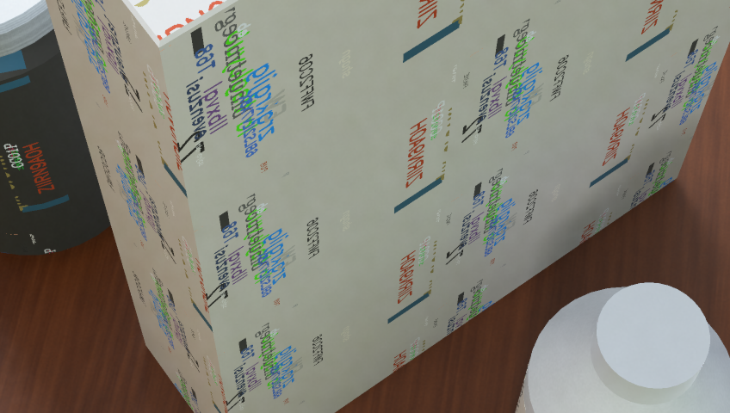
From where the picture was taken, the surface at <226, 379> is about 48.7 centimeters away.
The image puts the surface at <650, 193> at a depth of 61.2 centimeters.
The camera is separated from the surface at <719, 47> by 53.1 centimeters.
A string stretched from the surface at <650, 193> to the surface at <374, 171> would measure 20.2 centimeters.
From the lens, the surface at <597, 367> is about 46.7 centimeters away.
